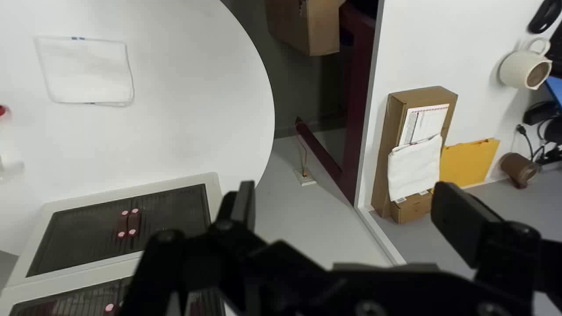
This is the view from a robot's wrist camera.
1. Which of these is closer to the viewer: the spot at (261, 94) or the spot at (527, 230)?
The spot at (527, 230), I think.
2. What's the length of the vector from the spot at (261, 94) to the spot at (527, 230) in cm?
Best guess: 76.3 cm.
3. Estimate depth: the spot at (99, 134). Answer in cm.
The camera is 79.1 cm from the spot at (99, 134).
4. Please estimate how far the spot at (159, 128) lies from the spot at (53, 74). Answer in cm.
Around 24.4 cm.
